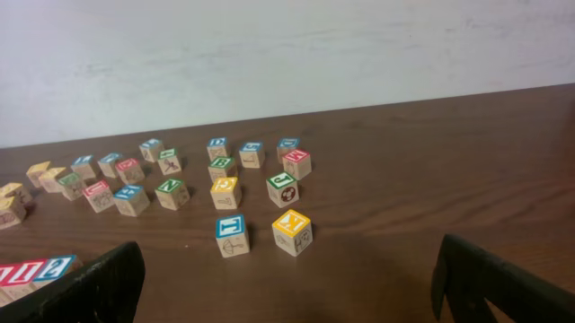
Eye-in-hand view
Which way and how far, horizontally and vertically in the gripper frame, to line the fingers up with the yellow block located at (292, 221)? 7 mm to the right and 113 mm down
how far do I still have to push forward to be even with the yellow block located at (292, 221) 179 mm
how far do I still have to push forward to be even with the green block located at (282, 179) 253 mm
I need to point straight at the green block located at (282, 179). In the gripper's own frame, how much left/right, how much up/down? 5 mm to the left and 105 mm down
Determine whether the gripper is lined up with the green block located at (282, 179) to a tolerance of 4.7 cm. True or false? false
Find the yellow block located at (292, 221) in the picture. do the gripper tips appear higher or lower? lower
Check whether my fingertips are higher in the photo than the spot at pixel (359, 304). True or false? true
